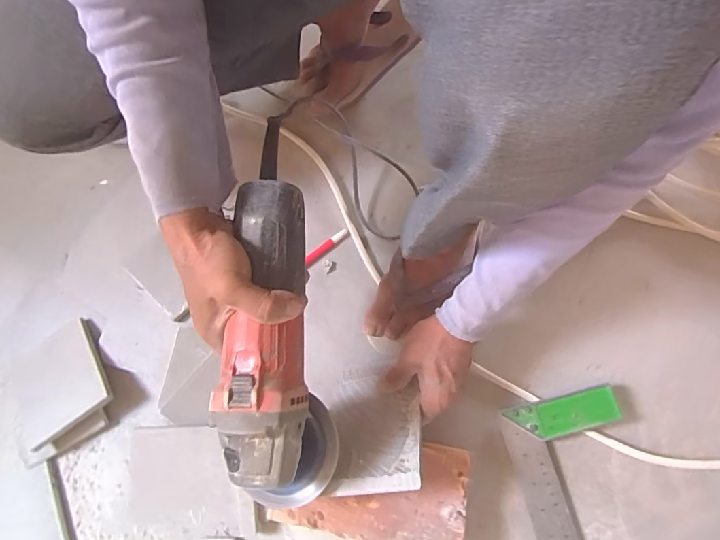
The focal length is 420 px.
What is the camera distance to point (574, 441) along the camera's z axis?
45.4cm

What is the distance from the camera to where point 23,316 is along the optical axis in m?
0.535

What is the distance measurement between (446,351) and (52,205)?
22.41 inches

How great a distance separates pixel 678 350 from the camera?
1.568 ft

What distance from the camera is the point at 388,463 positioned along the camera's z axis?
0.369m

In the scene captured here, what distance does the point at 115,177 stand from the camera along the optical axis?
0.605 m

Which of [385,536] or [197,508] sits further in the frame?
[197,508]

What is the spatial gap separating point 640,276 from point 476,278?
0.874 ft

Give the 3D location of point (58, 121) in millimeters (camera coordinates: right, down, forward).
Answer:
(-283, -139, 404)

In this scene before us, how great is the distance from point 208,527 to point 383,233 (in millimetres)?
384

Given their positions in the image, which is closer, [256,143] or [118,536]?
[118,536]

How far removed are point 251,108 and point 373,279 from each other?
0.309m

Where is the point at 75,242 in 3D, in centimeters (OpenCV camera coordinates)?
(-37.6, -3.6, 57.0)

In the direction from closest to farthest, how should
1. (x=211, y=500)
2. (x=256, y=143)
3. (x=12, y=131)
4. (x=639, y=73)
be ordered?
(x=639, y=73)
(x=12, y=131)
(x=211, y=500)
(x=256, y=143)

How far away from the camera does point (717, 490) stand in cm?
42.7

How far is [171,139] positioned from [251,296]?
131 millimetres

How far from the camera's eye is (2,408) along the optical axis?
496 mm

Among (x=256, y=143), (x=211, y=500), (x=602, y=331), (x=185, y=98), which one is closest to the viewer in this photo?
(x=185, y=98)

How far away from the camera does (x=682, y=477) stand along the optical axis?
0.434 m

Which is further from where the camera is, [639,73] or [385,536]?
[385,536]

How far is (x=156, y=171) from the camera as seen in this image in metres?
0.314

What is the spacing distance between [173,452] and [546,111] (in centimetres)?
47.8

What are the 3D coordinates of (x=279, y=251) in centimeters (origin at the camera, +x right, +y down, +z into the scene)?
(-6.4, -1.5, 33.9)
